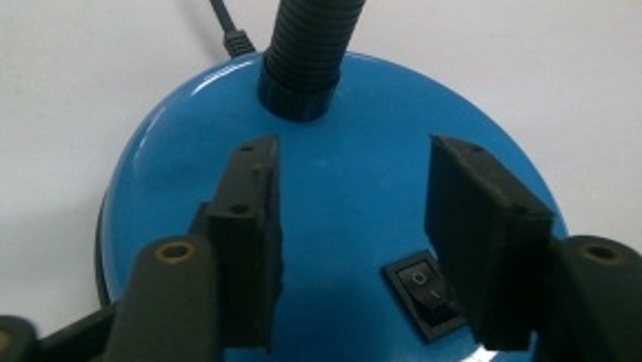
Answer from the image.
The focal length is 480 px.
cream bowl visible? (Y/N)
N
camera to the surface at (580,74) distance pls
24.6 cm
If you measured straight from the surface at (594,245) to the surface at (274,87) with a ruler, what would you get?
9.8 cm
